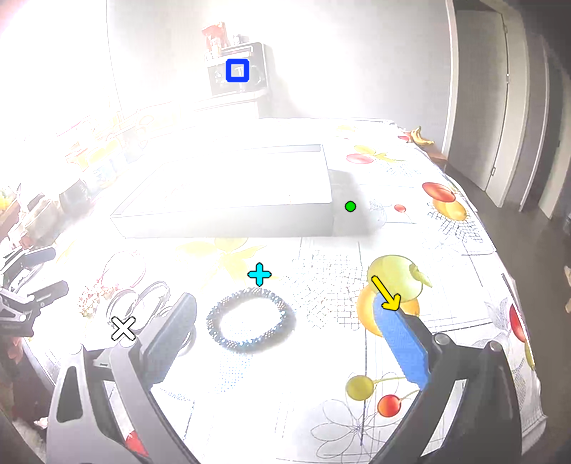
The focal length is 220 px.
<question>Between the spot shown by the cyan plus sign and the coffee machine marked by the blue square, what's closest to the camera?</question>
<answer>the spot shown by the cyan plus sign</answer>
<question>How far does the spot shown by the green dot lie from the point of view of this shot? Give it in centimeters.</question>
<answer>26.0 cm</answer>
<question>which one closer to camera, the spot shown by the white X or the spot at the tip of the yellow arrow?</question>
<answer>the spot at the tip of the yellow arrow</answer>
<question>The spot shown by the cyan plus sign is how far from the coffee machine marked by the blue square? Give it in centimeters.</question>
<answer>136.7 cm</answer>
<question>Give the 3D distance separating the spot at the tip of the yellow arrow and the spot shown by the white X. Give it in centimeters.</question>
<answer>22.3 cm</answer>
